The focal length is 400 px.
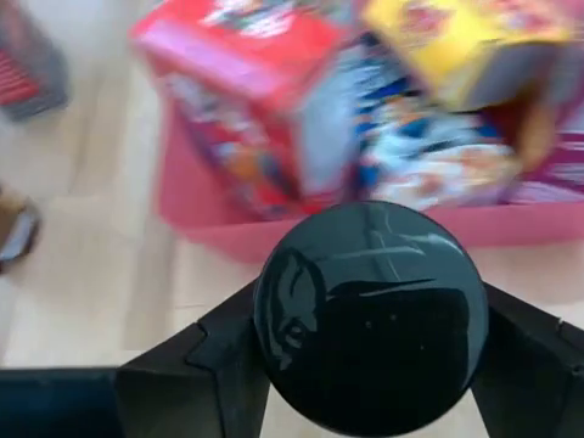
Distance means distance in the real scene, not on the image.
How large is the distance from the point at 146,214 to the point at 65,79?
138 millimetres

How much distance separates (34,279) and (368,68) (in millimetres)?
231

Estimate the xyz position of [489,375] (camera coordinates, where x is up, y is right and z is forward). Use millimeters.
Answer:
(-33, 41, 79)

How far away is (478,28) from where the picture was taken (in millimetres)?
169

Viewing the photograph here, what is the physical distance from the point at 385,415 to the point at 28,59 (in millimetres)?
303

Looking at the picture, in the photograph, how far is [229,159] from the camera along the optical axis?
18.5cm

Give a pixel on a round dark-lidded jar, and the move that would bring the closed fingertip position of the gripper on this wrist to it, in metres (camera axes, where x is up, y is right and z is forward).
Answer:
(370,319), offset (0.001, -0.005, -0.036)

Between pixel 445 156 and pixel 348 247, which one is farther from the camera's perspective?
pixel 445 156

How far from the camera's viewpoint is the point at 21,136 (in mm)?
290

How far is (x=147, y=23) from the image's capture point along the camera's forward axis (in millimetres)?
141

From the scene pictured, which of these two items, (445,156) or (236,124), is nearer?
(236,124)

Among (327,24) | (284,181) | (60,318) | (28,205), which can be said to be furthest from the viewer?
(28,205)

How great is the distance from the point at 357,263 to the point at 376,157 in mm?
134

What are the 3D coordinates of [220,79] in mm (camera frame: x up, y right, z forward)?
(45, -23, 129)

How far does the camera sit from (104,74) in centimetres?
30.7

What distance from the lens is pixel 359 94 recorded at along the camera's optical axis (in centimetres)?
21.9

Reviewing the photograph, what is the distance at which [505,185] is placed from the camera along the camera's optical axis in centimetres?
18.9

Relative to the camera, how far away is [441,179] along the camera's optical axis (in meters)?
0.19
